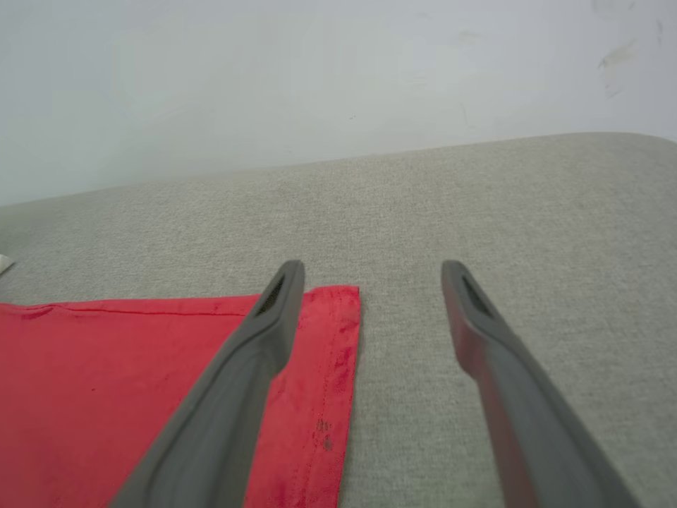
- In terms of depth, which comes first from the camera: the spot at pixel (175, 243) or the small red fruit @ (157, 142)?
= No small red fruit visible.
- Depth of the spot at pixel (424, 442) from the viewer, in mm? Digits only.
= 142
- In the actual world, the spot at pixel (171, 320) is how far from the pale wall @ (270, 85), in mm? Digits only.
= 390
